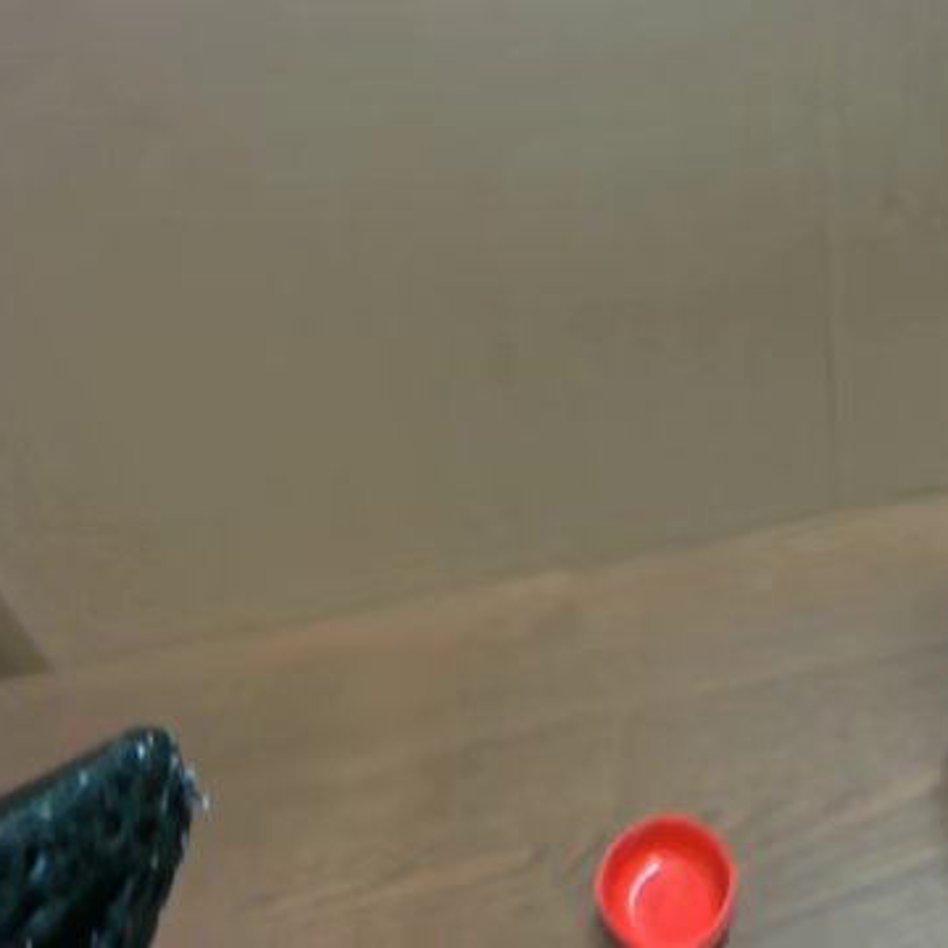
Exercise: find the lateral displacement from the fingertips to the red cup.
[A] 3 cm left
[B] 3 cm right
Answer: B
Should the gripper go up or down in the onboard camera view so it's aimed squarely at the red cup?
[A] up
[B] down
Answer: B
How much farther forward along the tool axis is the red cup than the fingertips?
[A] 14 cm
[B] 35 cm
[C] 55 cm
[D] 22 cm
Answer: D
